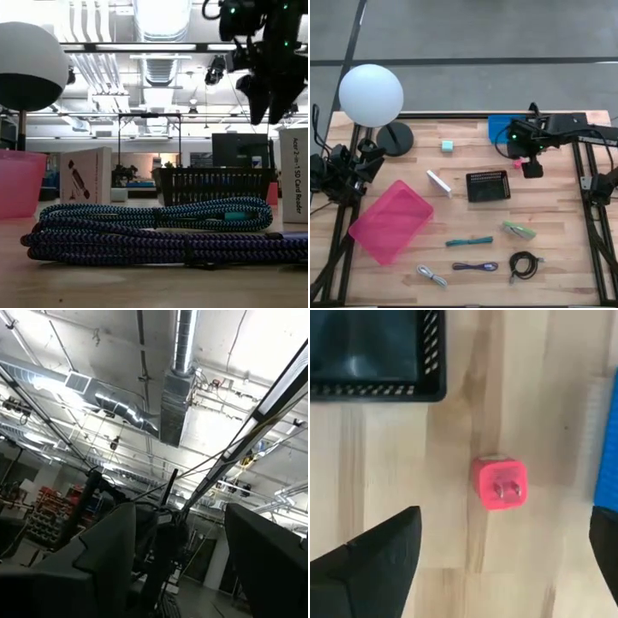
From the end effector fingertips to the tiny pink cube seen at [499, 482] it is 100 millimetres.
